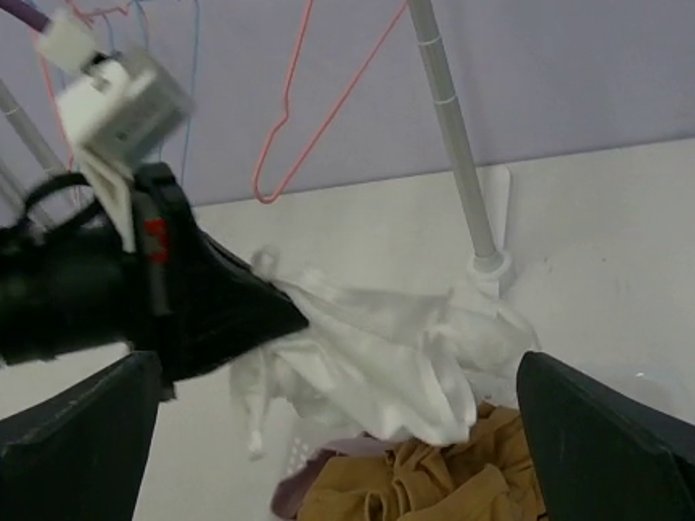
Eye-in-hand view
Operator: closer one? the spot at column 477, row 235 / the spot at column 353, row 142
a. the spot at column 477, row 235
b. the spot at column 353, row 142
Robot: a
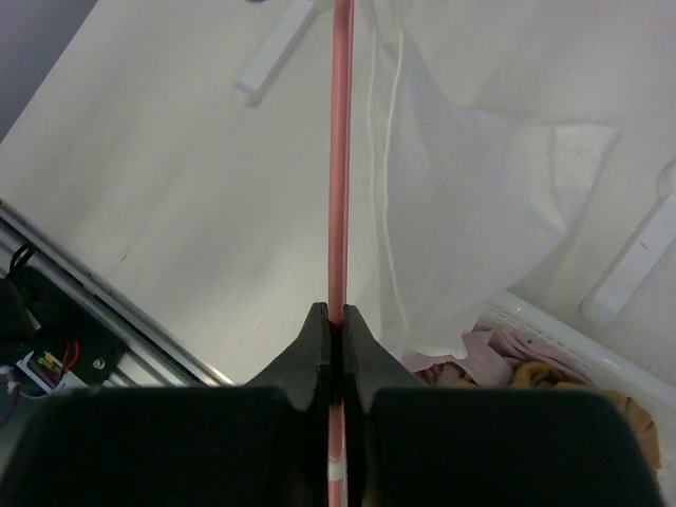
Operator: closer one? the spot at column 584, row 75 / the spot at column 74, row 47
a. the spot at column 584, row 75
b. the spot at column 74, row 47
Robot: a
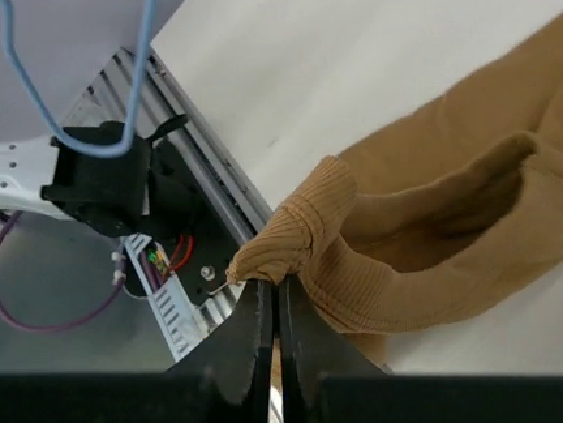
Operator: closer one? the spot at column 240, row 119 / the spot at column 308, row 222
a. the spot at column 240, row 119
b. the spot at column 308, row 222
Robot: b
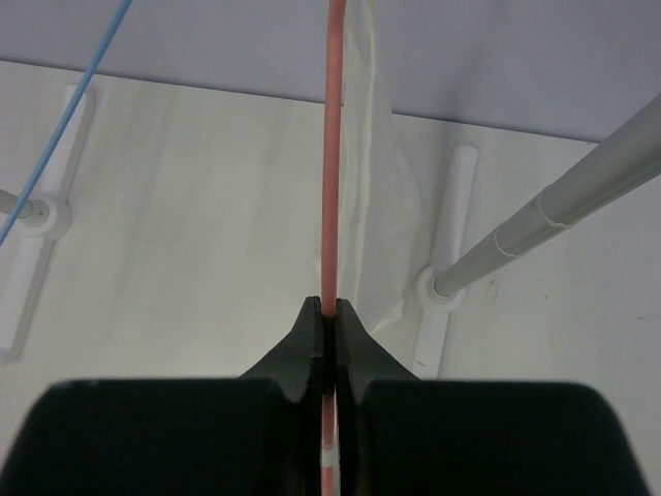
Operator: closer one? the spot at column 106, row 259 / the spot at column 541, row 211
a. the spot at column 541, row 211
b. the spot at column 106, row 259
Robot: a
